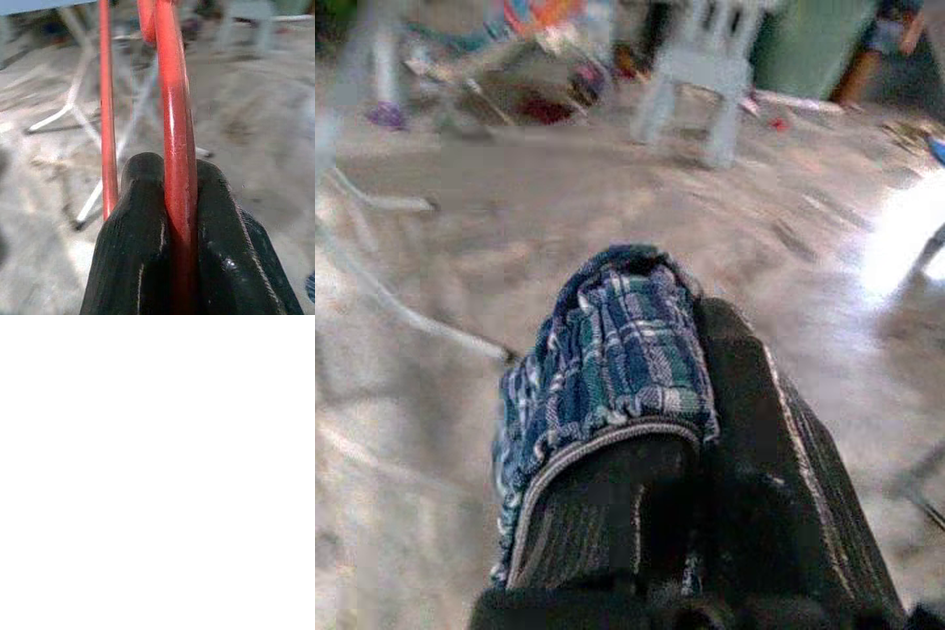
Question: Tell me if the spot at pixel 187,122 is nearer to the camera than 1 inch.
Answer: No.

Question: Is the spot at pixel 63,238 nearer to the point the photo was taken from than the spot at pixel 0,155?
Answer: Yes.

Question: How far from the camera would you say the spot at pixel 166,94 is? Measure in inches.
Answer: Depth: 2.9 inches.

